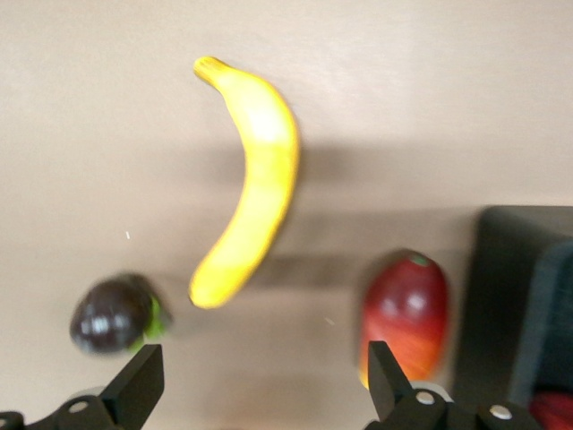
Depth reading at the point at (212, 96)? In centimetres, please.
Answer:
The distance from the camera to the point at (212, 96) is 25.4 centimeters.
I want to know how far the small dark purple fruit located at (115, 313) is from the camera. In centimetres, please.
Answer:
The distance between the camera and the small dark purple fruit located at (115, 313) comes out to 26.4 centimeters.
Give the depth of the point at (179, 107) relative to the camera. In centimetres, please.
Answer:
The distance from the camera to the point at (179, 107) is 25.9 centimeters.
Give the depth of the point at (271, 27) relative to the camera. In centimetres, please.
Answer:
The point at (271, 27) sits 23.7 centimeters from the camera.
